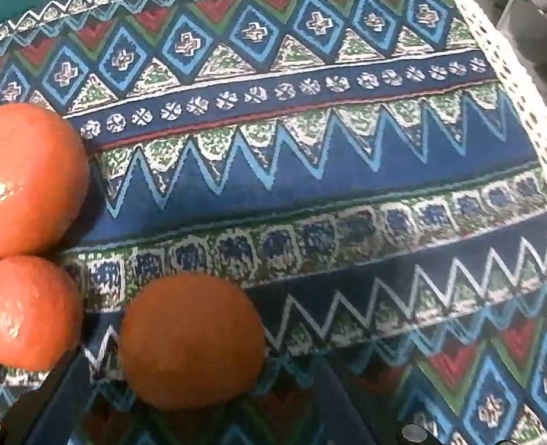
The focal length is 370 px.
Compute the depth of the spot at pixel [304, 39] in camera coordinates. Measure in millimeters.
181 millimeters.
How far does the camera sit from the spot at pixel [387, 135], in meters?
0.165 meters.
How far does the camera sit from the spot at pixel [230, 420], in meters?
0.122 meters.
